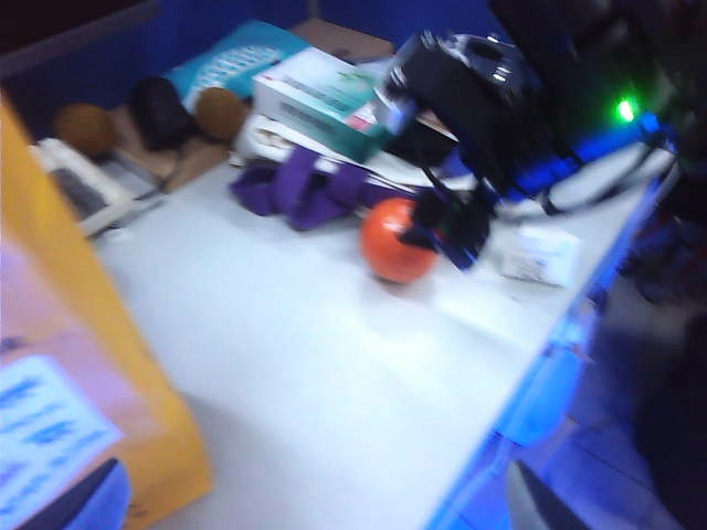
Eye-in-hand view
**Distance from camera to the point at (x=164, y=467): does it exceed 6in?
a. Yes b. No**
a.

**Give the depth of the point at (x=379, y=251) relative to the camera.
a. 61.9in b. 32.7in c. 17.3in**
c.

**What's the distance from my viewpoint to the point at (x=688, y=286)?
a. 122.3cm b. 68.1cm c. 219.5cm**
a.

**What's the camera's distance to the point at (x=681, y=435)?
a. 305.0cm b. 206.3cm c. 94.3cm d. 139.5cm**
c.

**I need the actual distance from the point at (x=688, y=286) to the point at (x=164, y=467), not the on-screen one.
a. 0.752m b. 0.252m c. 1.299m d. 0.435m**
c.

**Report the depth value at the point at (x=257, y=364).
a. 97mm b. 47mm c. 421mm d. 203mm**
c.

